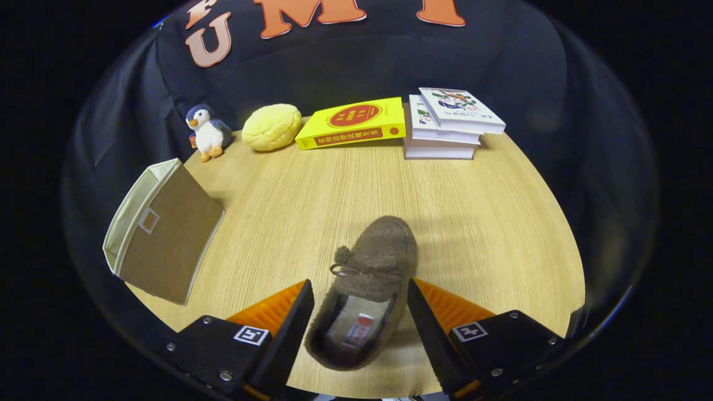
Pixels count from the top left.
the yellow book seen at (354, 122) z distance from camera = 440 mm.
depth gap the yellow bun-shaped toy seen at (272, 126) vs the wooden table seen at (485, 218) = 154 mm.
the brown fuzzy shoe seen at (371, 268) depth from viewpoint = 189 mm.
